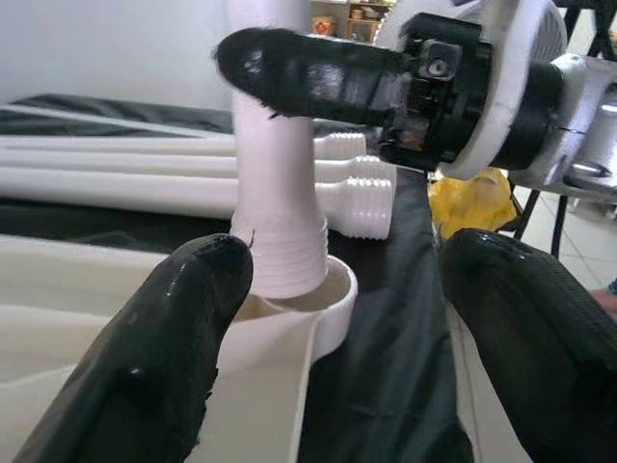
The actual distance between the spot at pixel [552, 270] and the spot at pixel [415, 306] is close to 210mm.
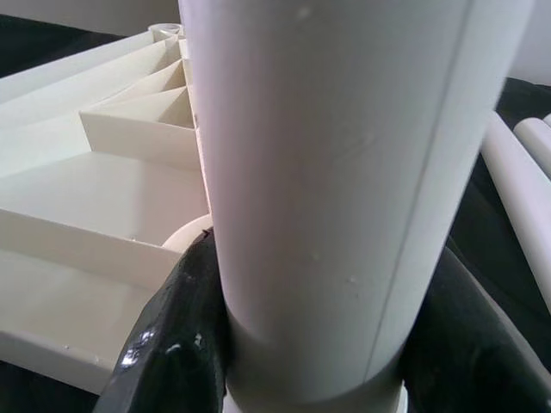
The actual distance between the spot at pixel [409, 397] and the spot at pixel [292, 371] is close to 25mm.
